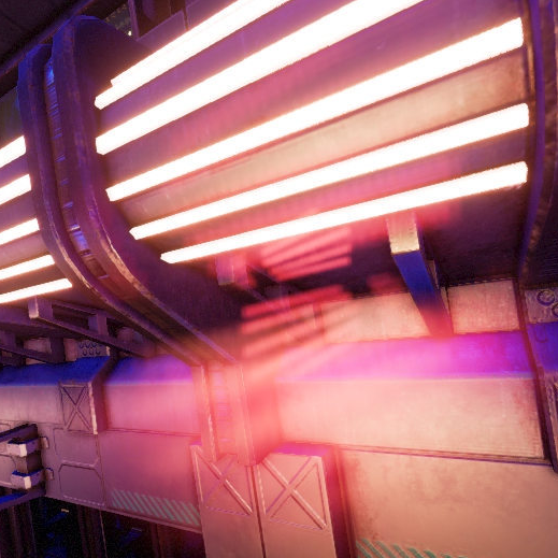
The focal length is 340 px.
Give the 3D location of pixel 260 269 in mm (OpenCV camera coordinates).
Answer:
(-72, -41, 1459)

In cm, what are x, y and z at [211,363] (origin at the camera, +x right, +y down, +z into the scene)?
(-35, 44, 182)

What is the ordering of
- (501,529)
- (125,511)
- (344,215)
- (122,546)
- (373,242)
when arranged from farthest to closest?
(122,546) → (125,511) → (501,529) → (373,242) → (344,215)

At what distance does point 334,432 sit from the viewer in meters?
1.73

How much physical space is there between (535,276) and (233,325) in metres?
1.29

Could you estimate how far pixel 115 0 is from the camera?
11.2 feet

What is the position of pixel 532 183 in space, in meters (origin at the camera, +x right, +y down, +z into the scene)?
(0.63, -0.24, 0.81)

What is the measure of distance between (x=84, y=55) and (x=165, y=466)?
2345mm

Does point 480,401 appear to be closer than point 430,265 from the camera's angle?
No

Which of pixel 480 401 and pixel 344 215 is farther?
pixel 480 401

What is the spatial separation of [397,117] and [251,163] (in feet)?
1.33

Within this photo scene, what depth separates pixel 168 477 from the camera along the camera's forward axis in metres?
2.38

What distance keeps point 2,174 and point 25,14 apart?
3.31 metres

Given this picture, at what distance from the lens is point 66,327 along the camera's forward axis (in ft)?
6.91

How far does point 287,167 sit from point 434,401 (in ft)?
3.98

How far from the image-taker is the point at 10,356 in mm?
3461

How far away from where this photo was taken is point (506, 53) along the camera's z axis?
0.65m

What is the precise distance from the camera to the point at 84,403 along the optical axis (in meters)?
2.63

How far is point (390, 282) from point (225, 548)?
1.78 m

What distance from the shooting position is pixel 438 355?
5.07 ft

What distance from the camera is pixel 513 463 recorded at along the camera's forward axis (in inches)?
53.1

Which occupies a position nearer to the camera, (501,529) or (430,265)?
(430,265)

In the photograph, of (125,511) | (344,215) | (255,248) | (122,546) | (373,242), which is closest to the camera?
(344,215)
